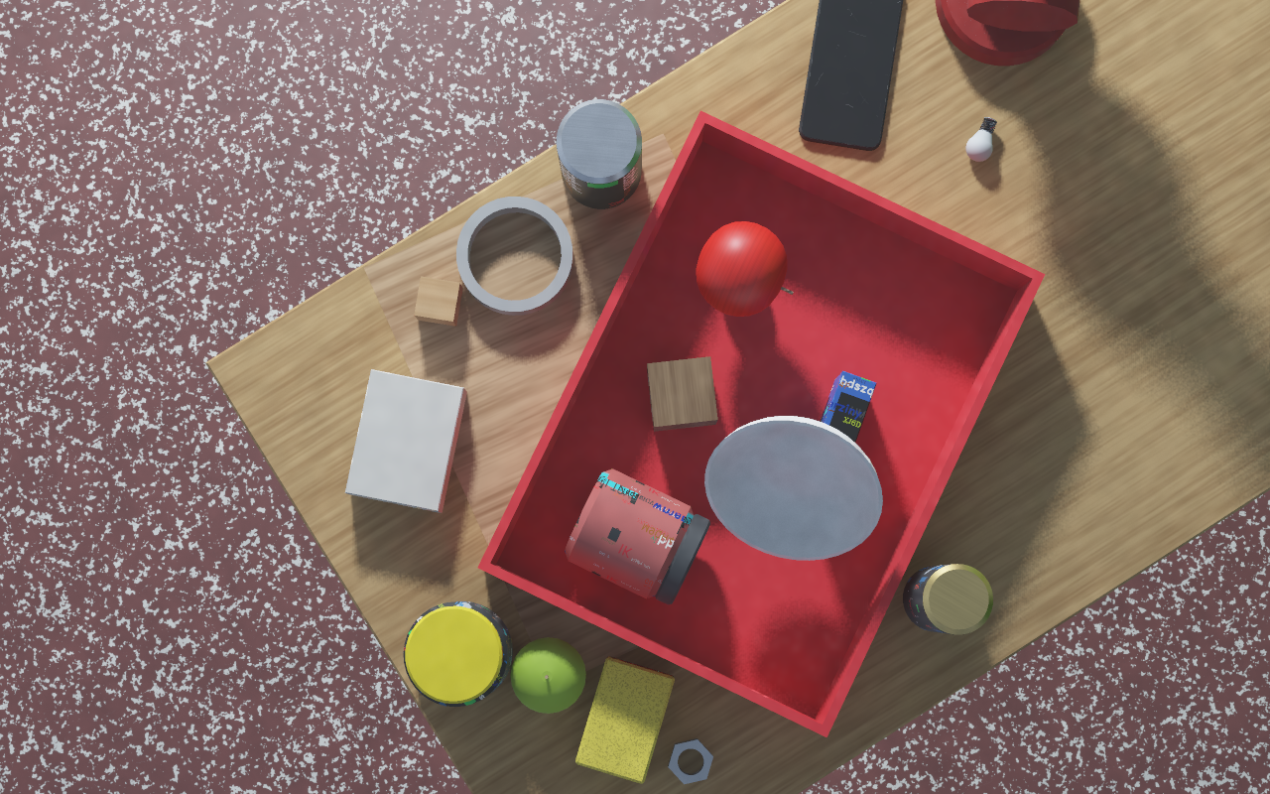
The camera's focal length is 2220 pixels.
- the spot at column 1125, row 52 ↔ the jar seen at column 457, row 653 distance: 0.74 meters
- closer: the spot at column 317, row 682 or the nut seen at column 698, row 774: the nut seen at column 698, row 774
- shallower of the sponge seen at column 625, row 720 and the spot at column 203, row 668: the sponge seen at column 625, row 720
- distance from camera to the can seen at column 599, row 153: 1.70 meters
